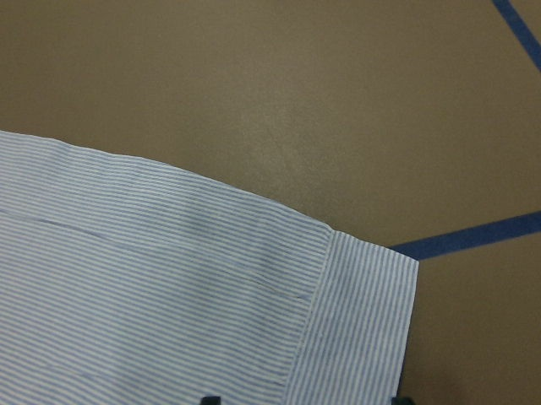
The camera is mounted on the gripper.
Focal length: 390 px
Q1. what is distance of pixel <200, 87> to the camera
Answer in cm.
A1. Approximately 25.4 centimetres.

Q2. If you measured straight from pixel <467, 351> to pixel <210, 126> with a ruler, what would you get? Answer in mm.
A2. approx 179 millimetres

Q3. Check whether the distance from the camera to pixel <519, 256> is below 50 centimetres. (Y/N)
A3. Y

